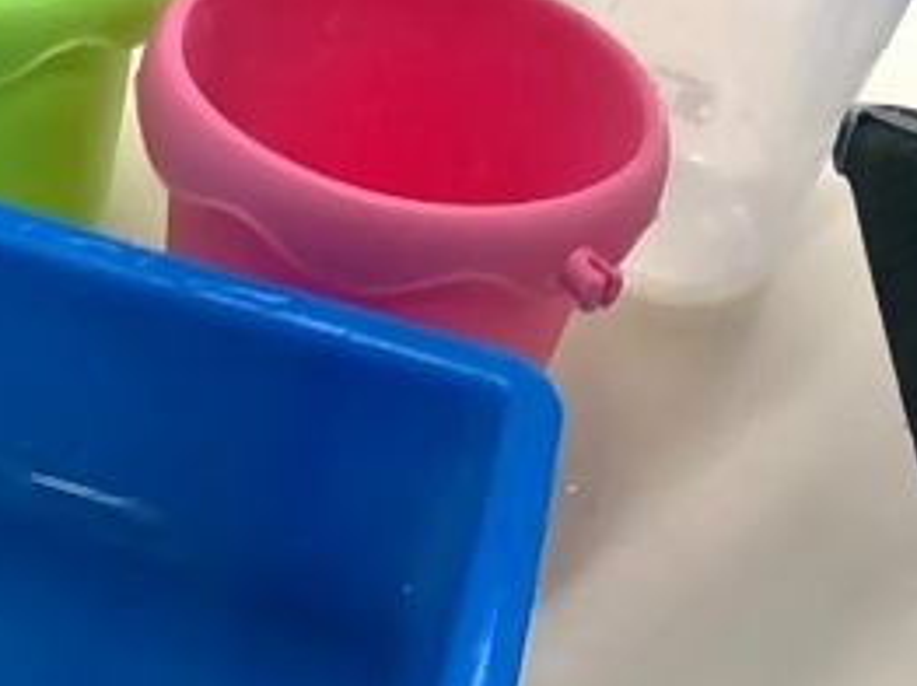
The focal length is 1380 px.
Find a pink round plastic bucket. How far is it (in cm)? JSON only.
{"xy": [400, 131], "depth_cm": 34.6}
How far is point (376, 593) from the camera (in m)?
0.256
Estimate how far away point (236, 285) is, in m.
0.237
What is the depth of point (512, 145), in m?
0.337
